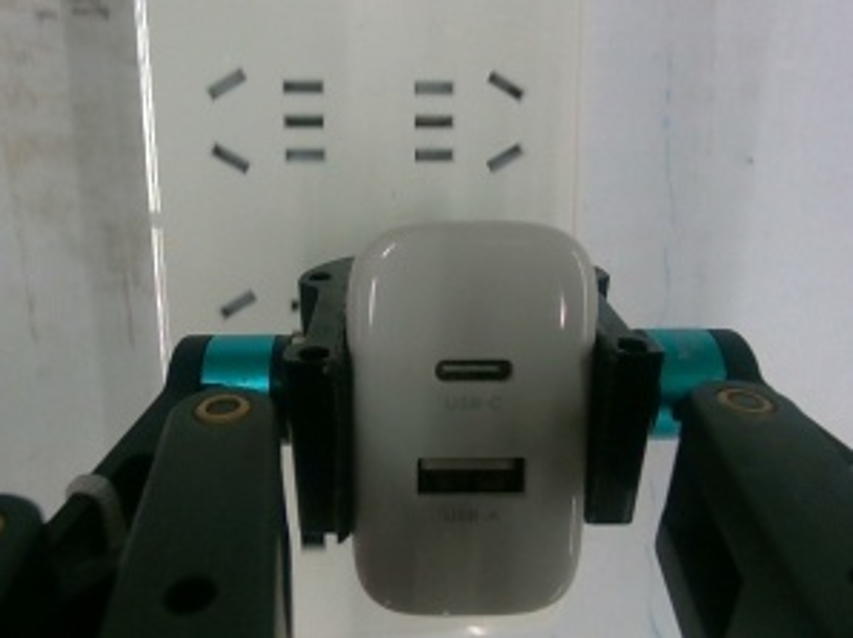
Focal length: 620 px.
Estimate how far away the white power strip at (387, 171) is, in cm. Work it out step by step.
True span ≈ 8.1 cm
Edges: (156, 171), (573, 171)
Apparent span = 573 − 156 = 417 px
Distance = focal length × true span ÷ apparent span = 620 × 8.1 ÷ 417 = 12.0 cm
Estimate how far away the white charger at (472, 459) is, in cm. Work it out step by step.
True span ≈ 6.1 cm
Edges: (472, 224), (472, 613)
Apparent span = 613 − 224 = 389 px
Distance = focal length × true span ÷ apparent span = 620 × 6.1 ÷ 389 = 9.7 cm
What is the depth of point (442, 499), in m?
0.094
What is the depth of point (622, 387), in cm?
8.7
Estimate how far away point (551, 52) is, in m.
0.117
